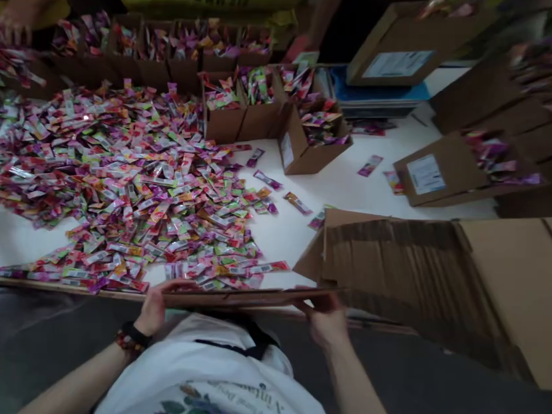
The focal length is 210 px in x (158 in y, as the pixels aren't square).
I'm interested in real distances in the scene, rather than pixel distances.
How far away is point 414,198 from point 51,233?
116.6 cm

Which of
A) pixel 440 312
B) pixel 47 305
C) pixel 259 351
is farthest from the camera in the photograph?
pixel 47 305

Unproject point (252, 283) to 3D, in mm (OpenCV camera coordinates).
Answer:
(-63, 283, 597)

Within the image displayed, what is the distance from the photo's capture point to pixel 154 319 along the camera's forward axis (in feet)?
0.910

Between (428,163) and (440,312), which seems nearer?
(440,312)

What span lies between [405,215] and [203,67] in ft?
2.889

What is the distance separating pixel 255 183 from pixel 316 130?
24.9cm

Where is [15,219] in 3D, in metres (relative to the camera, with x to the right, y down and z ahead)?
(-0.847, 0.057, 0.428)

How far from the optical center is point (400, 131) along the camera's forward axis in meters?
0.973

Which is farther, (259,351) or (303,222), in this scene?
(303,222)

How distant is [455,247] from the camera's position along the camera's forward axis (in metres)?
0.412

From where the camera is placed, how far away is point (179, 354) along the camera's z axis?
253 millimetres

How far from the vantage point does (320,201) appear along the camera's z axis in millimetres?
770

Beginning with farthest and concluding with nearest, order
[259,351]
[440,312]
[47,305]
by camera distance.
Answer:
1. [47,305]
2. [440,312]
3. [259,351]

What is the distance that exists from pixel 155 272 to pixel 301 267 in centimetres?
41.5

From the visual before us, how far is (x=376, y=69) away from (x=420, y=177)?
1.417 ft

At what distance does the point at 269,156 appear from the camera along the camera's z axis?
0.772 metres

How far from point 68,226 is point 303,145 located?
2.564 ft

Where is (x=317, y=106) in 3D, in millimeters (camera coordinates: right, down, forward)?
(99, -367, 675)

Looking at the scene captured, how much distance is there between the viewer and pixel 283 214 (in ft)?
2.333

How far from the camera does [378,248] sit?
527 mm

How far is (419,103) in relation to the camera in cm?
89.7
